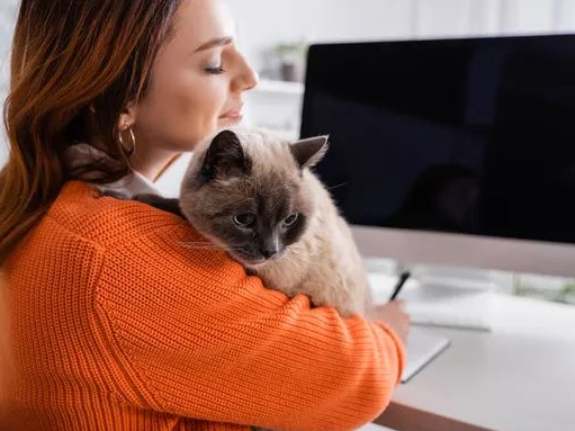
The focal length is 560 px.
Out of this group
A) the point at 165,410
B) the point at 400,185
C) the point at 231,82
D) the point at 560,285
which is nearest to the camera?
the point at 165,410

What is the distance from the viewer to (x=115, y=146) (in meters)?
0.95

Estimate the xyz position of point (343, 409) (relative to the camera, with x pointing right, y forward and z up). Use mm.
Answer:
(91, 921, -315)

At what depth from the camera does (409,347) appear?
1.18m

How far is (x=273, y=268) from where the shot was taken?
96cm

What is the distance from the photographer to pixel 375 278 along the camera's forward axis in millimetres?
1839

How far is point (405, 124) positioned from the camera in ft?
4.86

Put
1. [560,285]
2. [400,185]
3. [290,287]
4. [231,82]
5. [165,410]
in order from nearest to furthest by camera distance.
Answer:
1. [165,410]
2. [290,287]
3. [231,82]
4. [400,185]
5. [560,285]

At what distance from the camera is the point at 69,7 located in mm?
866

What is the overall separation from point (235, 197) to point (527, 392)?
0.61 m

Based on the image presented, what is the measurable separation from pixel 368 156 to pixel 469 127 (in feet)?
0.88

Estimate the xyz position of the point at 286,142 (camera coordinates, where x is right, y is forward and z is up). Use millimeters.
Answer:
(-2, 1052, 137)

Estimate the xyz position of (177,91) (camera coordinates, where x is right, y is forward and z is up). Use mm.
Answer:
(-193, 977, 216)

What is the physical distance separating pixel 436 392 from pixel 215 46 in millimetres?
723

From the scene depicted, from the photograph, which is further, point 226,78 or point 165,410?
point 226,78

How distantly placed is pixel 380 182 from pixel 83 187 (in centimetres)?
86

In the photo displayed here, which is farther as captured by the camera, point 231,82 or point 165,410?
point 231,82

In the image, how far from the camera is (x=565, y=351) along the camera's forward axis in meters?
1.21

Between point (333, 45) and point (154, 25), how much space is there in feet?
2.52

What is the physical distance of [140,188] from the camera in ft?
3.26

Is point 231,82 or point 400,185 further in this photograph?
point 400,185

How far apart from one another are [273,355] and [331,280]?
0.76 feet

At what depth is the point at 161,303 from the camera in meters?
0.76
